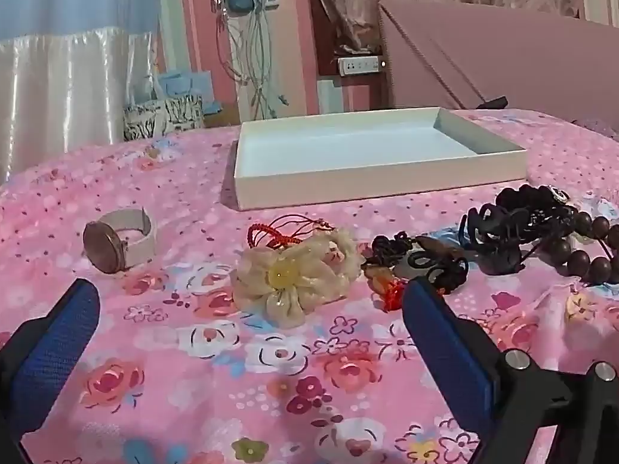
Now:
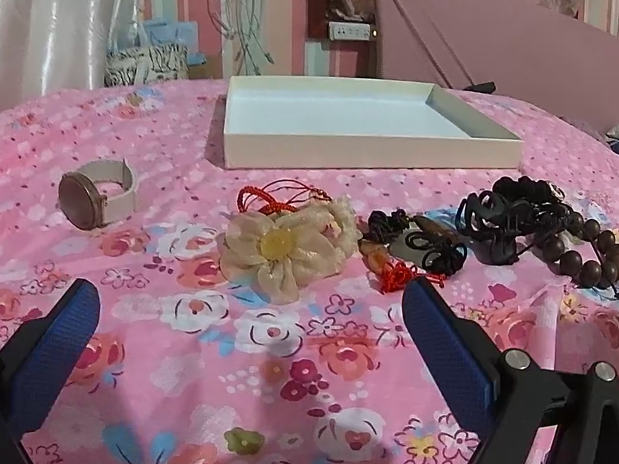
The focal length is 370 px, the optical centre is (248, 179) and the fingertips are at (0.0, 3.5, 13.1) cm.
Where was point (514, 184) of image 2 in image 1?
[517, 194]
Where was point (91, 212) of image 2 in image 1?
[114, 257]
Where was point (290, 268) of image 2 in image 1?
[295, 294]
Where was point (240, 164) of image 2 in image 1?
[253, 205]
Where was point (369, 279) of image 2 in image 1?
[373, 300]
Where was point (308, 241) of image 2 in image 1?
[312, 269]
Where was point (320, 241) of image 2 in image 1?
[323, 268]
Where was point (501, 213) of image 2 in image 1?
[499, 224]
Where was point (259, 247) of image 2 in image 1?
[267, 278]
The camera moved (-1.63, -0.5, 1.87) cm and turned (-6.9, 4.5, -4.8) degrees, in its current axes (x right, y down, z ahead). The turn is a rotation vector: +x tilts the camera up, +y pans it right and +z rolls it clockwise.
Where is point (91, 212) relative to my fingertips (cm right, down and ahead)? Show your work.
Same point in image 1: (114, 257)
Lens distortion: too large to triangulate
Depth ≈ 24.5 cm
Right of the camera ≈ -11.1 cm
Down from the camera ≈ 2.3 cm
From the fingertips = (right, down, depth) - fingertips = (-11.1, 2.3, 24.5) - (0.0, 3.5, 13.1) = (-11.1, -1.2, 11.4) cm
Between the fingers? no
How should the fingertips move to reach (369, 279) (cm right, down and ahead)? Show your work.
Same point in image 1: (373, 300)
Lens distortion: significant, but it mostly cancels in the depth
Without the rotation = (373, 300) rotated by (6.9, -4.5, 4.8) degrees = (330, 259)
Disparity in x = 330 - 369 = -39 px
Pixels from centre = 330 - 248 = 82 px
Depth = (focal length × move right - pixels from centre × move ahead) / disparity = (370 × (-1.63) - 82 × 1.87) / (-39) = (-603.1 - 153.34) / (-39) = -756.44 / (-39) = 19.4 cm
Right of the camera ≈ 6.8 cm
Down from the camera ≈ 5.6 cm
From the fingertips = (right, down, depth) - fingertips = (6.8, 5.6, 19.4) - (0.0, 3.5, 13.1) = (6.8, 2.1, 6.3) cm
Between the fingers? no
